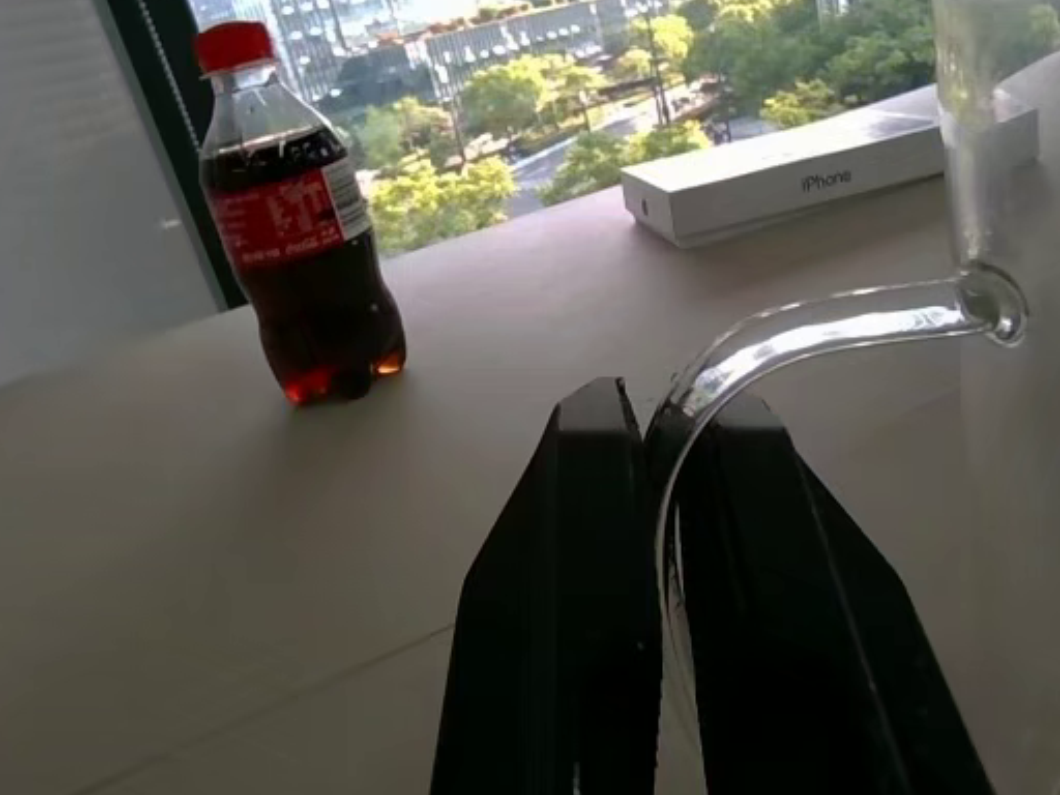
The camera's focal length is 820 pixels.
Judging by eye, the flat white rectangular carton at [796, 179] is 437 mm from the camera.
The estimated width of the dark cola bottle at [299, 230] is 57 mm.
Measured end to end, the dark cola bottle at [299, 230] is approximately 156 mm.
Along the camera's viewing axis, the dark cola bottle at [299, 230] is 313 mm out.
